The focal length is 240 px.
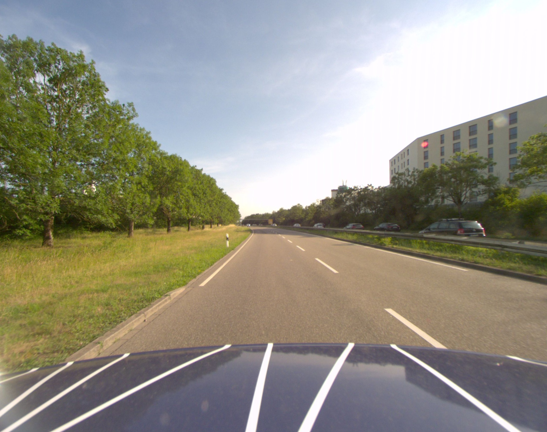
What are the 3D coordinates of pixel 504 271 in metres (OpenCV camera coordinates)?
(6.45, 1.57, 6.72)

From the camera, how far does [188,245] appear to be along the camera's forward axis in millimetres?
19763

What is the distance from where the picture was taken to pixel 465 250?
10497 mm

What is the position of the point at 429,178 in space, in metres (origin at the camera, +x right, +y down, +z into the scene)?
(19.92, -4.72, 31.07)

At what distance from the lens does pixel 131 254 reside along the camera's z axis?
12.7 meters

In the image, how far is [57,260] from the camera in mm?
9723

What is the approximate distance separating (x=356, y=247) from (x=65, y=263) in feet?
48.4

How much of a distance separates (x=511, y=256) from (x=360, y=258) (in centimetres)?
482

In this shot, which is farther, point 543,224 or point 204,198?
point 204,198

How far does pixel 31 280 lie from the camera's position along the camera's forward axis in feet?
24.8

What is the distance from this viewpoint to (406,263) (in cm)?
921

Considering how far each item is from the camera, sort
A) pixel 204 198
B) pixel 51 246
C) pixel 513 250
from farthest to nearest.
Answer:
pixel 204 198 > pixel 51 246 > pixel 513 250

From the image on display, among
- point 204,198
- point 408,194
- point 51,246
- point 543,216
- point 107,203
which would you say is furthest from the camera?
point 408,194

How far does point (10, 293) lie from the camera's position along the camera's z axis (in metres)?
6.23

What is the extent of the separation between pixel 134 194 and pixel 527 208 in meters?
34.5

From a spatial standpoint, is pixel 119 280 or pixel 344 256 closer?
pixel 119 280

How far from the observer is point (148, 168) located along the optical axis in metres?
22.5

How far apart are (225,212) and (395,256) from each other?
4649 cm

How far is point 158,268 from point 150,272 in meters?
0.49

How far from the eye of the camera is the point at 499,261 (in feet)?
26.3

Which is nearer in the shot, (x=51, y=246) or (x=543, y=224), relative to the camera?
(x=51, y=246)

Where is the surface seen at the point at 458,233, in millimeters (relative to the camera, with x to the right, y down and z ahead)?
(11480, 1127, 14978)

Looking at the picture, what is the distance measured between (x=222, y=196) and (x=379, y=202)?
1371 inches
